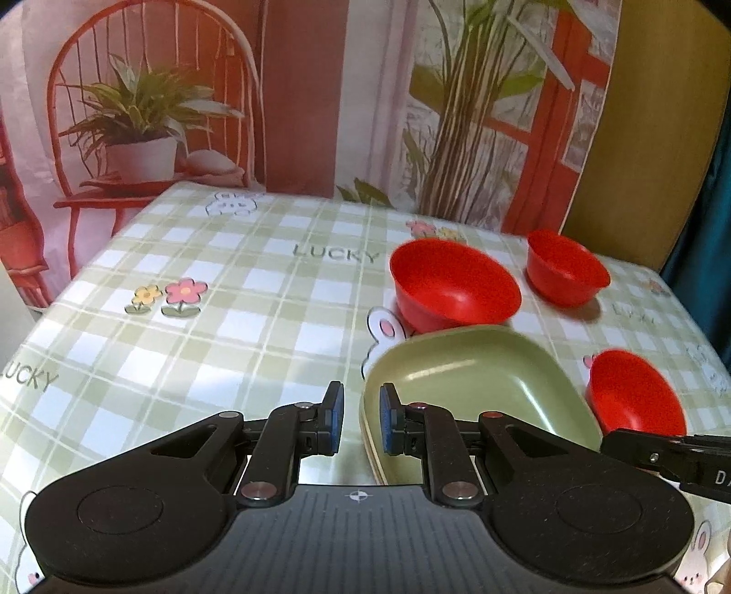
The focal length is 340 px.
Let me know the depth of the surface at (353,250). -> 34cm
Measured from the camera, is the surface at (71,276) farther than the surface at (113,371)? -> yep
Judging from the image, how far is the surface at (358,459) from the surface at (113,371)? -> 18cm
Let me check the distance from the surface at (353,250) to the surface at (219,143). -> 28cm
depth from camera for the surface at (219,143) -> 41cm
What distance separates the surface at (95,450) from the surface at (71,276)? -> 55cm
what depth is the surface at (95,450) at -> 14cm
